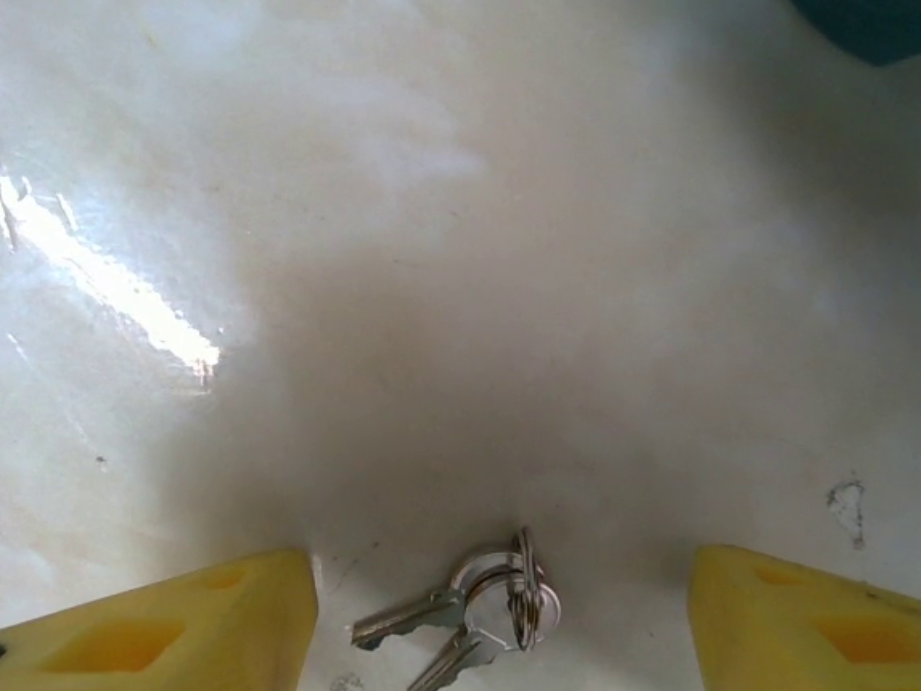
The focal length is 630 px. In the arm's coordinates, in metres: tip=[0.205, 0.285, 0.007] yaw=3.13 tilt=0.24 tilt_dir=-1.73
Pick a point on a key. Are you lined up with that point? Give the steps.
Key: at (439, 608)
Where the gripper would land: (499, 576)
Error right in the picture ~ -0.009 m
Error up in the picture ~ -0.005 m
Picture right, in the arm's axes = (cos(yaw), sin(yaw)) = (cos(3.13), sin(3.13)) = (-1.000, 0.012)
Picture up, in the arm's axes = (-sin(yaw), cos(yaw)) = (-0.012, -1.000)
Move = error right * picture right + error up * picture up = -0.009 * (-1.000, 0.012) + (-0.005) * (-0.012, -1.000) = (0.009, 0.005) m
New position = tip + move = (0.205, 0.285) + (0.009, 0.005) = (0.214, 0.290) m
Length of the move = sqrt(0.009**2 + 0.005**2) = 0.010 m
Lined up (within 0.02 m)? 0.010 < 0.02, so yes
